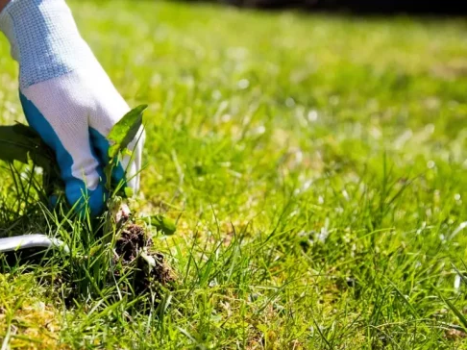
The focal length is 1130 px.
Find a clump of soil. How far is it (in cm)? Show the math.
Location: (140, 258)
Opposite edges: (117, 213), (159, 289)
Apparent size = sqrt((159 - 117)**2 + (289 - 213)**2) = 87 px
True size ~ 6.6 cm
Distance = focal length * true size / apparent size = 1130 * 6.6 / 87 = 85.7 cm
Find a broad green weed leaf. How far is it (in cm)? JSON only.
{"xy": [21, 149], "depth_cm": 92.3}
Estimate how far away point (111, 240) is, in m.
0.849
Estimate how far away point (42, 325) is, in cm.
81.1
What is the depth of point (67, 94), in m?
0.880
